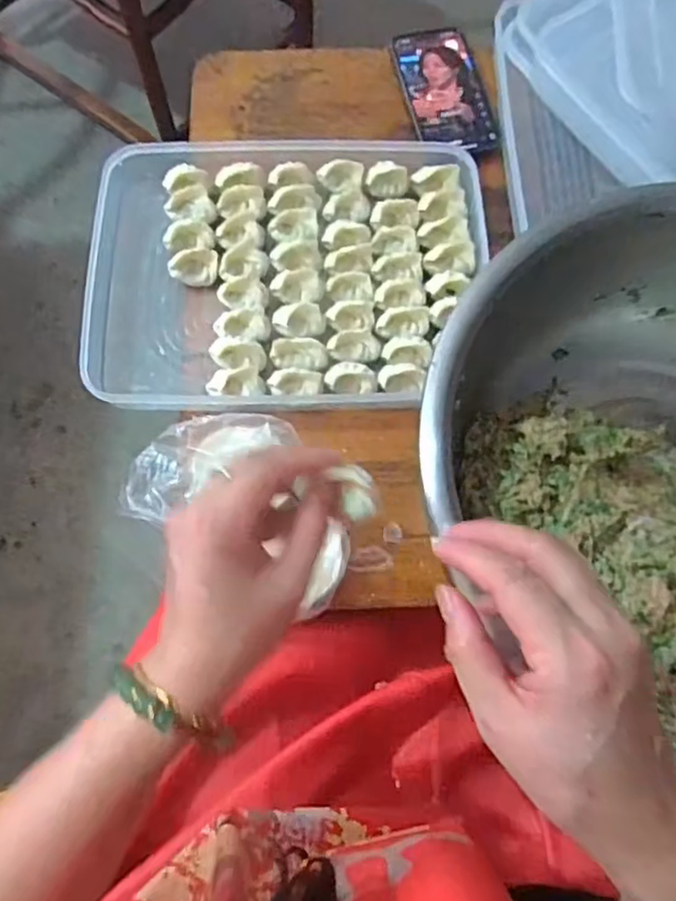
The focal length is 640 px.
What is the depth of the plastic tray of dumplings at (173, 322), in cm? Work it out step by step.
Edges: (89, 260), (489, 260)
Actual span across the view ≈ 36.2 cm
Apparent span = 489 - 89 = 400 px
Depth = focal length * actual span / apparent span = 640 * 36.2 / 400 = 57.9 cm
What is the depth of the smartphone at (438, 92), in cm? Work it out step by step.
Edges: (434, 29), (475, 157)
Actual span across the view ≈ 13.8 cm
Apparent span = sqrt((475 - 434)^2 + (157 - 29)^2) = 134 px
Depth = focal length * actual span / apparent span = 640 * 13.8 / 134 = 65.9 cm
